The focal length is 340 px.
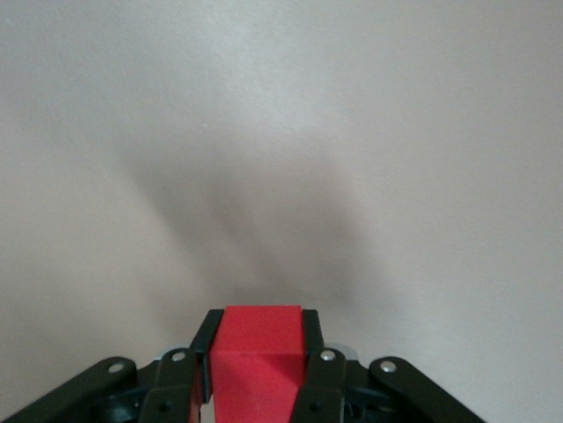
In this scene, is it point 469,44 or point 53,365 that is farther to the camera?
point 53,365

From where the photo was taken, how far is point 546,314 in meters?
0.225

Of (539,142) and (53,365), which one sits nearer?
(539,142)

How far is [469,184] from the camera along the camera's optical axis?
8.26 inches

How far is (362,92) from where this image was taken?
0.663 feet

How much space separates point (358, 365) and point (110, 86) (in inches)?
7.87

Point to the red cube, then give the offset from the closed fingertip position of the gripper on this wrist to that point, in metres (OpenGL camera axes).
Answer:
(259, 358), offset (0.002, 0.013, 0.047)

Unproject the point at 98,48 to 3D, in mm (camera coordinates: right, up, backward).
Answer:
(-108, 97, -197)

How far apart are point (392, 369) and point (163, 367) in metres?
0.074

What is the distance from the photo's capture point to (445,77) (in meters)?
0.198

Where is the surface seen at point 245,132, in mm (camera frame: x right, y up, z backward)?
(-23, 50, -206)

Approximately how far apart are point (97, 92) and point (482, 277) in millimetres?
267

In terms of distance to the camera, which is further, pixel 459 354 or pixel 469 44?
pixel 459 354

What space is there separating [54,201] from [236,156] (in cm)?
11.8

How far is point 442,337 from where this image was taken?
0.228 m

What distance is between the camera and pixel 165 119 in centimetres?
20.5

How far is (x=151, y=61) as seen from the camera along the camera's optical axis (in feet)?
0.652

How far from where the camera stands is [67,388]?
0.100m
